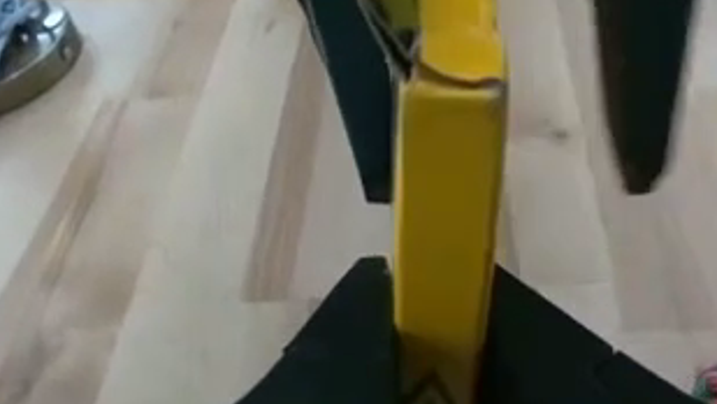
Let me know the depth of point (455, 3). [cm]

7.1 centimeters

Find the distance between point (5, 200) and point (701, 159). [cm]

29.8 centimeters

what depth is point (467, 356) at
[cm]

8.1 centimeters

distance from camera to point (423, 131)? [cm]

6.5 centimeters

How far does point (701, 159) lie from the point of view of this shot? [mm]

282 millimeters

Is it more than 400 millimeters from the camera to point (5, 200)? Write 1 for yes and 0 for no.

0

